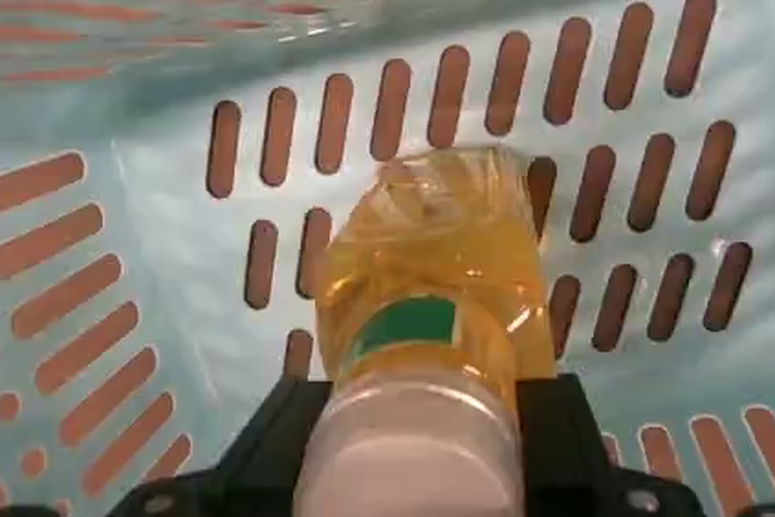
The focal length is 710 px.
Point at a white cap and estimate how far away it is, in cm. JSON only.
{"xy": [409, 516], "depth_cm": 10.4}
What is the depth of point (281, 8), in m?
0.184
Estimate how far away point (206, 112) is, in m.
0.262
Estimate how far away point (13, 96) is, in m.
0.216
